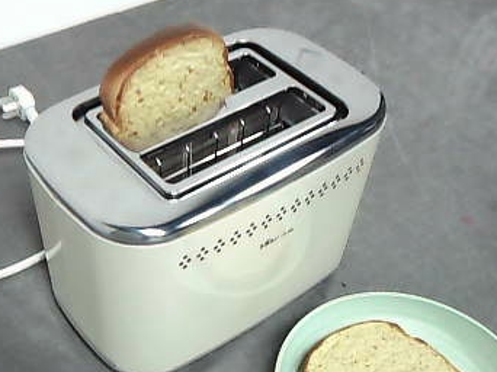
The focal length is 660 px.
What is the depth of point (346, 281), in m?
0.602
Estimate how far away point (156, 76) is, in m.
0.441
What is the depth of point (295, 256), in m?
0.505
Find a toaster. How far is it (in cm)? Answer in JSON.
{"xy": [180, 241], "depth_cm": 40.0}
